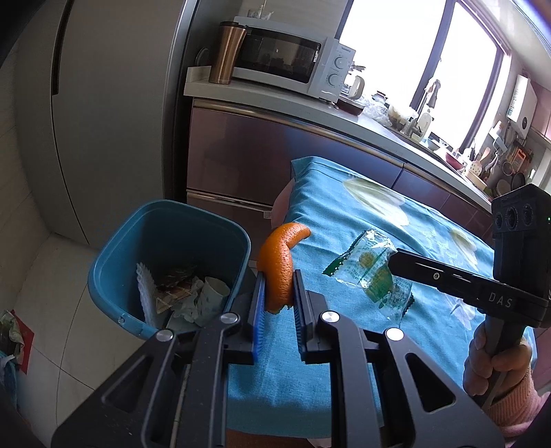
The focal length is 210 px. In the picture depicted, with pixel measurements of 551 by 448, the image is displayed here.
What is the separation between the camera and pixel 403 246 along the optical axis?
0.31 metres

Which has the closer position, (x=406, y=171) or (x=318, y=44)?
(x=318, y=44)

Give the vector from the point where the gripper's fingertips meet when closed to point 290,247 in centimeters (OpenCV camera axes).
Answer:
(0.8, -1.9, 0.8)

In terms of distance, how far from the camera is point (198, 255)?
0.35 metres

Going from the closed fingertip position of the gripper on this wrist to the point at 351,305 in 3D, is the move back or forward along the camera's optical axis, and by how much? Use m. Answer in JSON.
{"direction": "forward", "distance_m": 0.068}

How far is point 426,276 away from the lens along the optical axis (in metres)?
0.12

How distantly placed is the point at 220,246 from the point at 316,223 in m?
0.15

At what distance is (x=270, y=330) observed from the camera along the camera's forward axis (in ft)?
0.53

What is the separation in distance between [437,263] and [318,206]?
0.658 feet

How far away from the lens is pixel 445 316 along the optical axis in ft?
0.71

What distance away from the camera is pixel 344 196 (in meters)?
0.36

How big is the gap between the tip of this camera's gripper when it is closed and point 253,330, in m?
0.06

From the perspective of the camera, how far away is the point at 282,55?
1.839 feet

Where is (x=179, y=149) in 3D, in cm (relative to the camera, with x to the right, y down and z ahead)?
(-32.3, -24.4, 61.8)

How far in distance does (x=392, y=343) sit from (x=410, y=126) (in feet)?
4.33

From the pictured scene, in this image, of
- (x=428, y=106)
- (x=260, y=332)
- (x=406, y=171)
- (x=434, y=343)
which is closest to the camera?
(x=260, y=332)

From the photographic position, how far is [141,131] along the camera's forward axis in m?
0.45

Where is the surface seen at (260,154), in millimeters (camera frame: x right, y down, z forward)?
(-52, -210, 622)

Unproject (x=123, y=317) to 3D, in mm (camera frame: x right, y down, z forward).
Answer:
(-164, 101, 165)

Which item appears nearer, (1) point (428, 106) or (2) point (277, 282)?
(2) point (277, 282)

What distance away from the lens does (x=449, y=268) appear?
0.11 meters

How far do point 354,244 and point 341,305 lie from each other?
77mm

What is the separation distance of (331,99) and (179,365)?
848 millimetres

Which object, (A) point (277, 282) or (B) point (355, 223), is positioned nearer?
(A) point (277, 282)

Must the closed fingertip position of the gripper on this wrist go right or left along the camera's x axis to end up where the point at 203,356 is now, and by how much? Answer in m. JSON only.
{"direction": "left", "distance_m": 0.024}

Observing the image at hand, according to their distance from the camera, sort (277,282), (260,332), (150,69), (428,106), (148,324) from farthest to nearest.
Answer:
(428,106)
(150,69)
(148,324)
(277,282)
(260,332)

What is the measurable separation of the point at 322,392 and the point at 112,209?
84.8 cm
